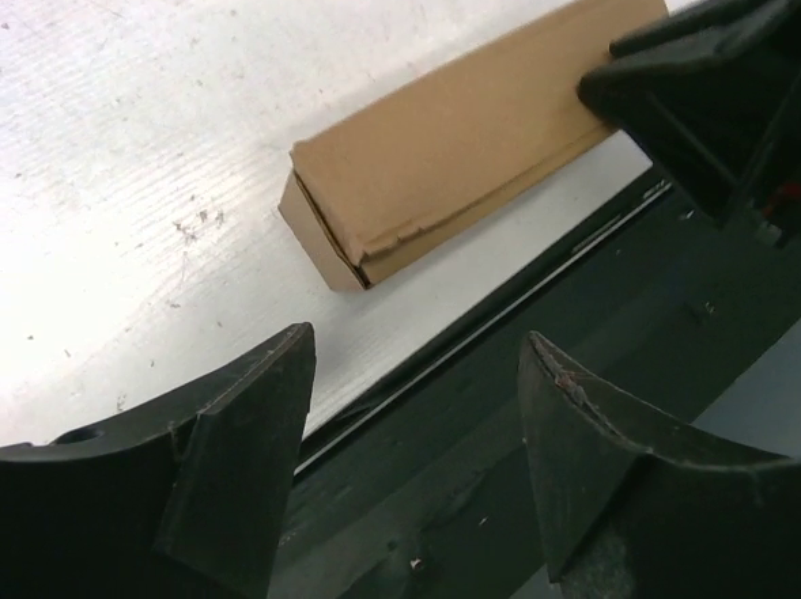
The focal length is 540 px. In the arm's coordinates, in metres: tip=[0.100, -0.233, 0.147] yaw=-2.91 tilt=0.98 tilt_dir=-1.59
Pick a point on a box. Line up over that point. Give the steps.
Box: at (415, 167)
Where the gripper would land: (338, 324)
Error right in the image ≈ 0.010 m
Error up in the image ≈ 0.057 m
Image right, in the arm's axes = (cos(yaw), sin(yaw)) = (cos(-2.91), sin(-2.91)) = (-0.973, -0.230)
Image up, in the arm's axes = (-sin(yaw), cos(yaw)) = (0.230, -0.973)
Move = error right * image right + error up * image up = 0.010 * (-0.973, -0.230) + 0.057 * (0.230, -0.973) = (0.003, -0.058) m
New position = tip + move = (0.100, -0.233) + (0.003, -0.058) = (0.103, -0.291) m
Length of the move = sqrt(0.003^2 + (-0.058)^2) = 0.058 m
Already lined up (within 0.02 m)? 0.058 >= 0.02, so no
